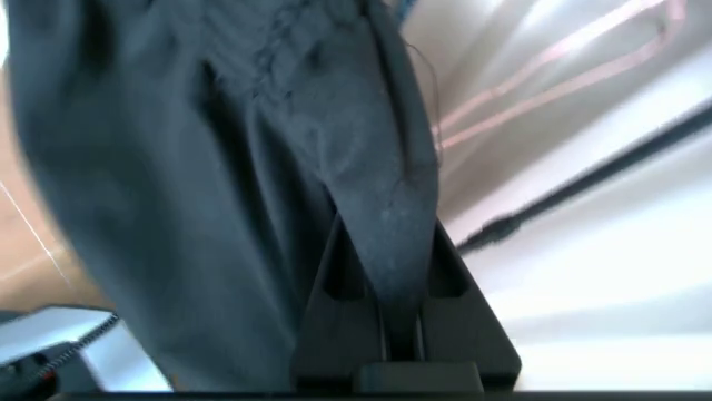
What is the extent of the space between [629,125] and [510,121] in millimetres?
187

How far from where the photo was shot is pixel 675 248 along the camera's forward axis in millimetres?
535

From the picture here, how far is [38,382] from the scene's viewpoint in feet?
2.33

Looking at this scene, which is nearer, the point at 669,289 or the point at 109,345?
the point at 669,289

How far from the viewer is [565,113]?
22.24 inches

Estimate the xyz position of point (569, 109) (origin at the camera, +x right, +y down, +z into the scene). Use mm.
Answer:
(333, -143, 558)

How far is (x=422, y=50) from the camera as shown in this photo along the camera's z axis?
69.5 centimetres

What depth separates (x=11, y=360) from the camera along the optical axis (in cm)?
71.1

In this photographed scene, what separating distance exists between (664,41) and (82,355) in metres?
1.12

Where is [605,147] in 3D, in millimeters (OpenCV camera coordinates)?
(380, -82, 541)

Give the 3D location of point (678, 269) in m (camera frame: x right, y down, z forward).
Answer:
(0.500, 0.106, 0.551)

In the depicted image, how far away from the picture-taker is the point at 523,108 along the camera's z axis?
2.011 feet

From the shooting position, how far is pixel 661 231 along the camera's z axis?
0.54 metres

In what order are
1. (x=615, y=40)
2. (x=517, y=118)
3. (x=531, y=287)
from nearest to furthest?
(x=615, y=40) < (x=517, y=118) < (x=531, y=287)

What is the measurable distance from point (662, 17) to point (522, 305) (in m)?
0.70

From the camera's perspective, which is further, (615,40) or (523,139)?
(523,139)

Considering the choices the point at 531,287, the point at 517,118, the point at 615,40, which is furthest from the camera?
the point at 531,287

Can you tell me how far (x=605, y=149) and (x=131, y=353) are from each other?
0.99m

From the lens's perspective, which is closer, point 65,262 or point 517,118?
point 517,118

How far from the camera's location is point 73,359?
0.73m

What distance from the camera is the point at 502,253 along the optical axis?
0.87 metres

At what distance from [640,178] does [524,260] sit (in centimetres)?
34.9

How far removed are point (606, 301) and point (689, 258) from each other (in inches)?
8.56
